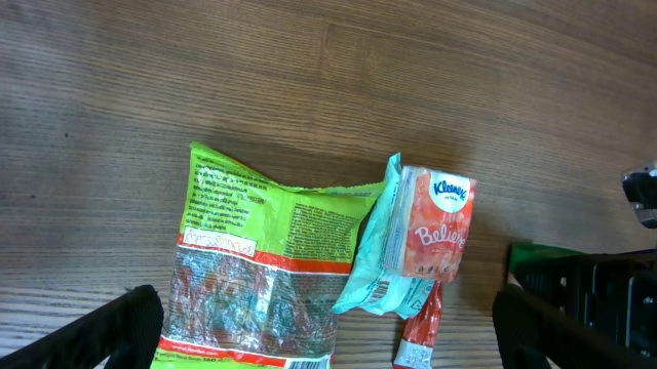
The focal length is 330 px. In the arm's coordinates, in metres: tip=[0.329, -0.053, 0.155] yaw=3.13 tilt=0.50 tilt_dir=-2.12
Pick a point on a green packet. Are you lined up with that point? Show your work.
Green packet: at (268, 235)
Going straight down, the gripper lands at: (274, 226)
Offset right in the image ≈ -0.004 m
Offset up in the image ≈ -0.006 m
Image right, in the arm's axes = (cos(yaw), sin(yaw)) = (cos(3.13), sin(3.13)) = (-1.000, 0.012)
Image up, in the arm's axes = (-sin(yaw), cos(yaw)) = (-0.012, -1.000)
Move = offset right · image right + offset up · image up = -0.004 · (-1.000, 0.012) + (-0.006) · (-0.012, -1.000) = (0.004, 0.006) m
New position = tip + move = (0.329, -0.053) + (0.004, 0.006) = (0.333, -0.047) m
Length of the move = √(0.004² + 0.006²) = 0.007 m
Lined up (within 0.02 m)? 0.007 < 0.02, so yes
